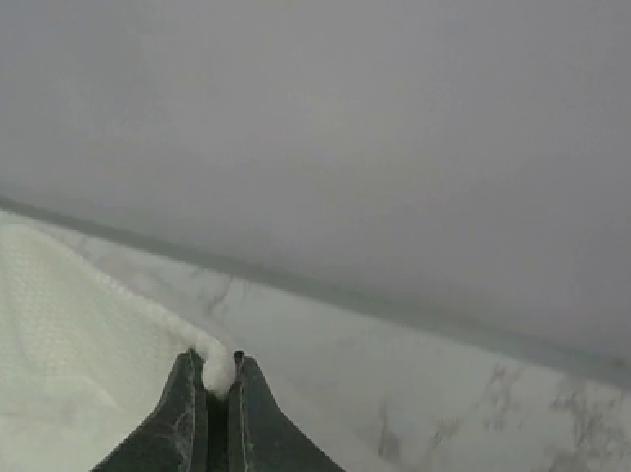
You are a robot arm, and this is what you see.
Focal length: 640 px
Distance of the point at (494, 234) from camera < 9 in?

Nope.

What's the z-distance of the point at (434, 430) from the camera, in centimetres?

37.8 cm.

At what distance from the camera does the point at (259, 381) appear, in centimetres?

12.5 cm.

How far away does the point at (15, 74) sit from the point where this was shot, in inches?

18.6 in.

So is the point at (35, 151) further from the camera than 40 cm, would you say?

Yep.

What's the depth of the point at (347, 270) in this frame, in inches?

17.7 in.

